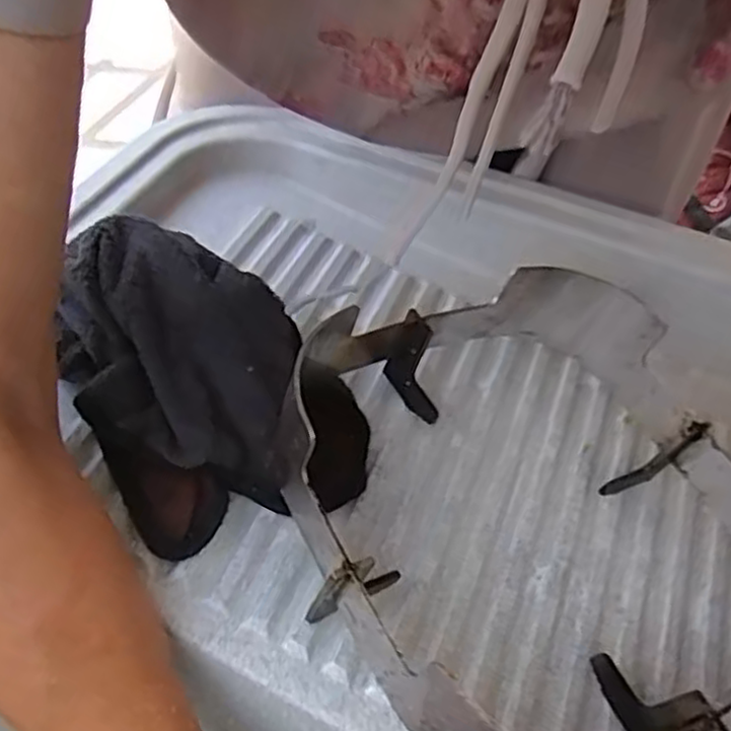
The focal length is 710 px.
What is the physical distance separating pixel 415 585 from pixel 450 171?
0.178m

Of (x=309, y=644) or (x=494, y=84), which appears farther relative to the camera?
(x=309, y=644)

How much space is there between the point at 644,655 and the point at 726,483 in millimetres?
92

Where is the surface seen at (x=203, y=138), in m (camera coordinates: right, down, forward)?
(-0.104, -0.140, 0.451)

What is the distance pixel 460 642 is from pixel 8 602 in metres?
0.187

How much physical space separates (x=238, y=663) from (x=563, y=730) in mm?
137

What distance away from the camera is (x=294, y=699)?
0.897 feet

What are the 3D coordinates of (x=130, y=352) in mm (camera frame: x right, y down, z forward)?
(-105, -5, 305)

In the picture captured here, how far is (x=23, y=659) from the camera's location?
0.220 m

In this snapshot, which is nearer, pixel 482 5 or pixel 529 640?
pixel 482 5

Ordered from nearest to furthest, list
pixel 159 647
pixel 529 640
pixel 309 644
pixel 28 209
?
pixel 28 209, pixel 159 647, pixel 309 644, pixel 529 640

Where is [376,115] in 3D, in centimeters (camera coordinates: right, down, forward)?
(0.2, -9.6, 29.1)

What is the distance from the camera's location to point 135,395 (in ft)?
0.985

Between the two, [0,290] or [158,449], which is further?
[158,449]

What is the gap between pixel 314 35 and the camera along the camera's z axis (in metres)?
0.261

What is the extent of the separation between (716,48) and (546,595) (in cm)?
22.3

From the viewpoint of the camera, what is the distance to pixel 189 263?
0.321 meters

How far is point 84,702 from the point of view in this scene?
0.227 m

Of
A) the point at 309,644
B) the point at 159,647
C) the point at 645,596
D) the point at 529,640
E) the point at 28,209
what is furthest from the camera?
the point at 645,596

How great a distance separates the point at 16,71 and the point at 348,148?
30.8 centimetres

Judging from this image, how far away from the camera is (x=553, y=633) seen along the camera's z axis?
1.061 feet

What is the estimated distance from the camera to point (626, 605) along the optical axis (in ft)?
1.130

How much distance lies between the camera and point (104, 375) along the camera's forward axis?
0.302 metres
